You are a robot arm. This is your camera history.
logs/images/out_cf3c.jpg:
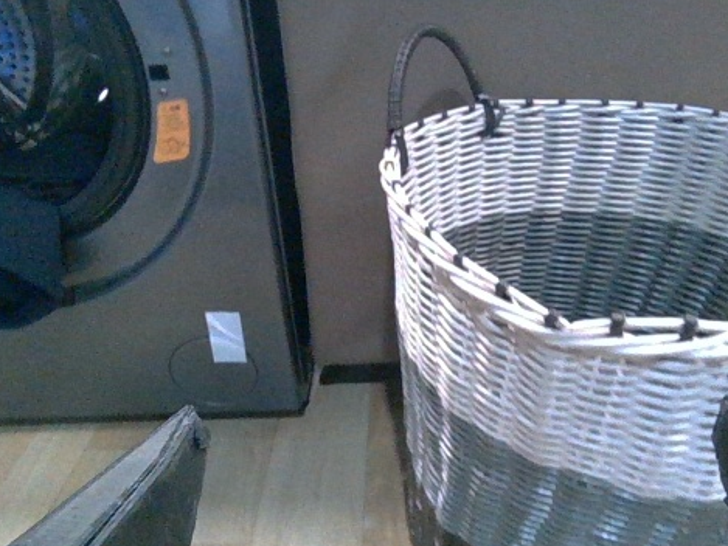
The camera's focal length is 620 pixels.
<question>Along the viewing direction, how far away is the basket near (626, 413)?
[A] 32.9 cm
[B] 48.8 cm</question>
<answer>[A] 32.9 cm</answer>
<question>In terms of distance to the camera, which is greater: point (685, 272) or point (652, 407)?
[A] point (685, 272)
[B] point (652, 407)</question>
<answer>[A] point (685, 272)</answer>
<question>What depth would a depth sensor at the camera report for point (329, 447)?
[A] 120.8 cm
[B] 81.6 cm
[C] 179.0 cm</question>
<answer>[B] 81.6 cm</answer>
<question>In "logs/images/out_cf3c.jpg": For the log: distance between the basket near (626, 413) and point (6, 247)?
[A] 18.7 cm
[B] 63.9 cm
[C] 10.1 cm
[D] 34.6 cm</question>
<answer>[B] 63.9 cm</answer>
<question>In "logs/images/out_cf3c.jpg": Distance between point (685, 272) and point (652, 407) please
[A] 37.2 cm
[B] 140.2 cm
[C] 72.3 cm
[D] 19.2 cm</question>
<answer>[A] 37.2 cm</answer>
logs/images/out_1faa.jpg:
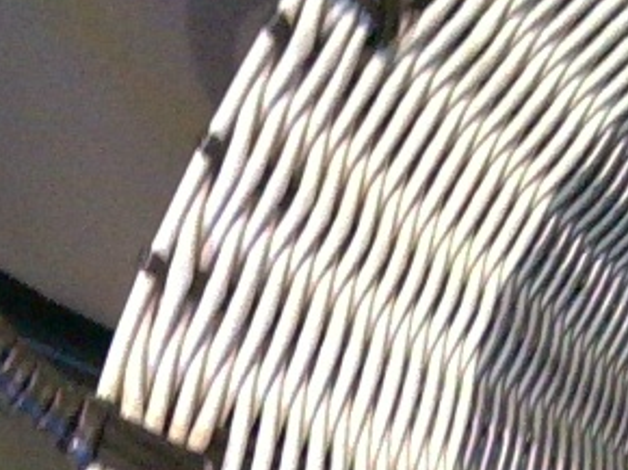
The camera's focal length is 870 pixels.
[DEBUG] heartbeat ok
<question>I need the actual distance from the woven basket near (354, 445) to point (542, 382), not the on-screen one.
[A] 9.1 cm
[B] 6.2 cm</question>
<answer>[A] 9.1 cm</answer>
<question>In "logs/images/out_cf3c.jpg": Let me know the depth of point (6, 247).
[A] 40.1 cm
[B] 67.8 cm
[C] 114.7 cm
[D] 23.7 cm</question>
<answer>[B] 67.8 cm</answer>
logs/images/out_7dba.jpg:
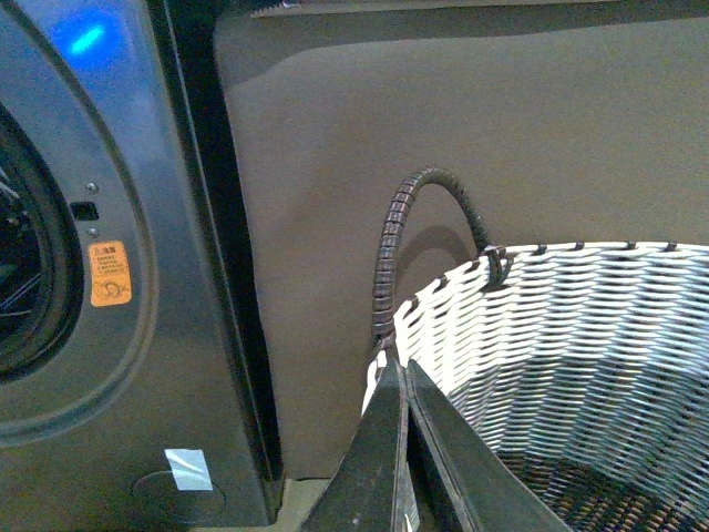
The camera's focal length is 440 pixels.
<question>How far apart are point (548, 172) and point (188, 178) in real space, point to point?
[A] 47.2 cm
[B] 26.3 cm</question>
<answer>[B] 26.3 cm</answer>
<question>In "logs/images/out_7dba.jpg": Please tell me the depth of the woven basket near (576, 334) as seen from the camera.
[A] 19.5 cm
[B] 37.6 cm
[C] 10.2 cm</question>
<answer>[B] 37.6 cm</answer>
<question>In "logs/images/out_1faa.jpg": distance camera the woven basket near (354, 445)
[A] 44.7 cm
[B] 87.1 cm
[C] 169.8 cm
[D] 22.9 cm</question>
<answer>[D] 22.9 cm</answer>
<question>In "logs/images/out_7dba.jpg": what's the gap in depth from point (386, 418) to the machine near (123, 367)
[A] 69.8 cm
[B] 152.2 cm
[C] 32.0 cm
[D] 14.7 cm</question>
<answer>[C] 32.0 cm</answer>
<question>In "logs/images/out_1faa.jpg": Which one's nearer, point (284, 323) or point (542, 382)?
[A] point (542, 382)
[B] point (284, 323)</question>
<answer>[B] point (284, 323)</answer>
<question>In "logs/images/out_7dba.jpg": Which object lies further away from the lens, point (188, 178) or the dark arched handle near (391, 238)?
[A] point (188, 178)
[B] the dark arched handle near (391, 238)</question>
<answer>[A] point (188, 178)</answer>
